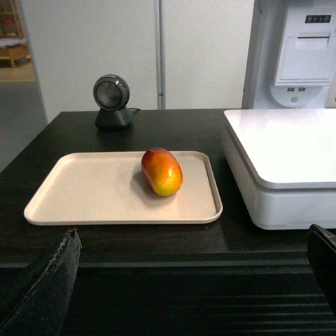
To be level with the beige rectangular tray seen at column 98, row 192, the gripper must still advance 33cm.
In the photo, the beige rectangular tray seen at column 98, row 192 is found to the left of the gripper.
